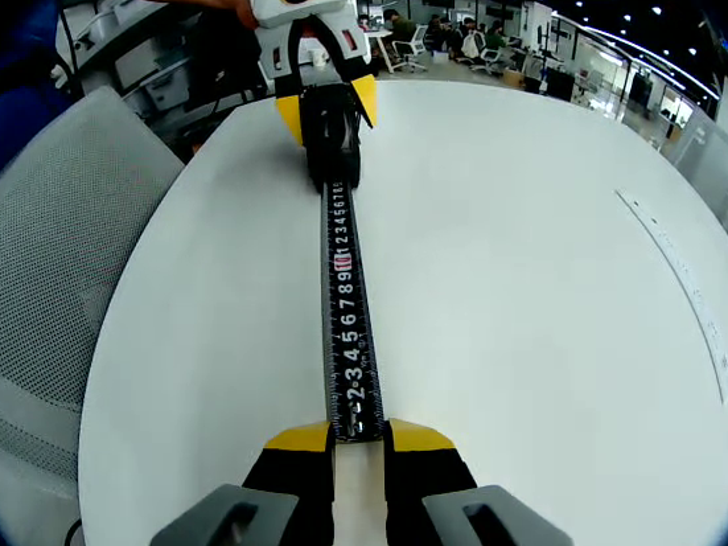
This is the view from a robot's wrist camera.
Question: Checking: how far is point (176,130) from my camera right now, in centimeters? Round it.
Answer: approx. 89 centimeters

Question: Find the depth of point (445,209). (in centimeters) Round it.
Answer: approx. 21 centimeters

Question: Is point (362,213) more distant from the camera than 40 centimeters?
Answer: no

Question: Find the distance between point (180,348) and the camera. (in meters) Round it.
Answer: approx. 0.15 meters

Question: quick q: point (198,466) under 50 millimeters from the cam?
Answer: no

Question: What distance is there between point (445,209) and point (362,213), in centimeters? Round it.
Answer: approx. 7 centimeters

